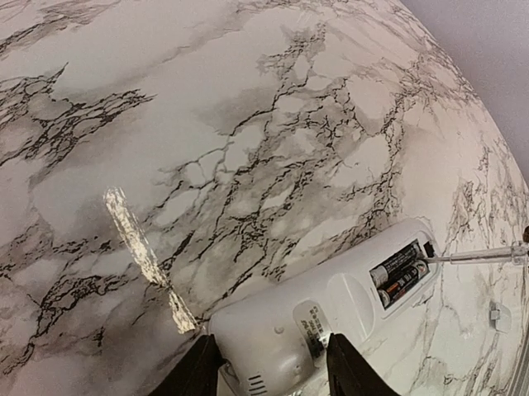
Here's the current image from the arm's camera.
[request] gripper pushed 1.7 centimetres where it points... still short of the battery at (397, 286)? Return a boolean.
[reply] true
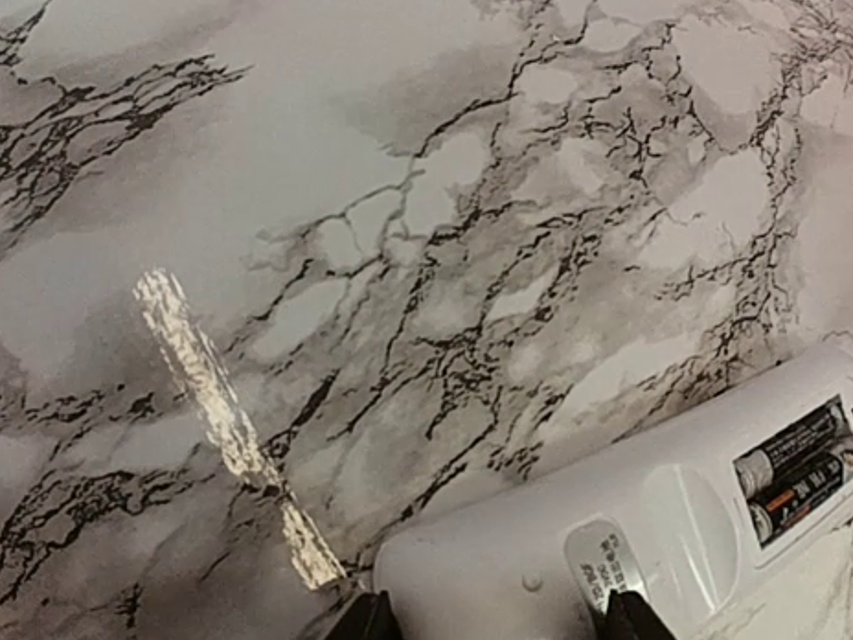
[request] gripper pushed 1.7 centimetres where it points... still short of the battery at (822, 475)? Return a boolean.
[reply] true
